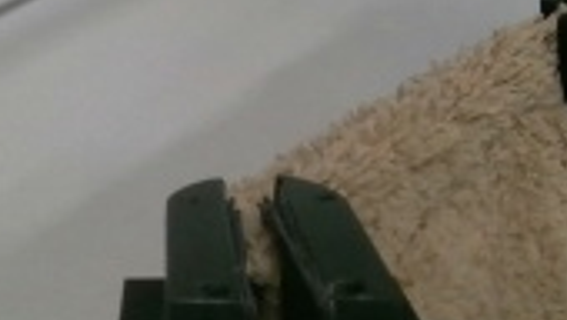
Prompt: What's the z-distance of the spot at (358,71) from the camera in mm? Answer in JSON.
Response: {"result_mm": 226}

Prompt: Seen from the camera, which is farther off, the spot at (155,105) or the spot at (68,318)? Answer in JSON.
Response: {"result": "spot at (155,105)"}

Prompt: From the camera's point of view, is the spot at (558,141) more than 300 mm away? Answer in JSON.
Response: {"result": false}

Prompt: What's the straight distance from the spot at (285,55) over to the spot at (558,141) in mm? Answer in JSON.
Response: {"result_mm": 83}

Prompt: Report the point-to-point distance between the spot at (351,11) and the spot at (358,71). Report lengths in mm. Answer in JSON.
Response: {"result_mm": 29}

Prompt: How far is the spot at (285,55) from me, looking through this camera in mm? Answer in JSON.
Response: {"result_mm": 219}

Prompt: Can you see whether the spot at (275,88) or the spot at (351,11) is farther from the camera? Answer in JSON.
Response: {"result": "spot at (351,11)"}

